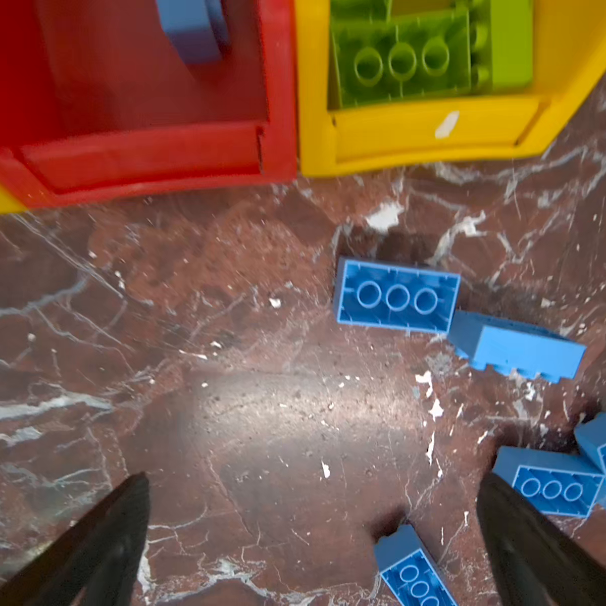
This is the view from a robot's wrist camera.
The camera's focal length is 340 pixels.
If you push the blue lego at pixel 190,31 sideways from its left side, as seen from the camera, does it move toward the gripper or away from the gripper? toward the gripper
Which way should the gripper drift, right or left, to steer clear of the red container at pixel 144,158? right
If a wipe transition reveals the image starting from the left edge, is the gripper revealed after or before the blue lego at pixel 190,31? after
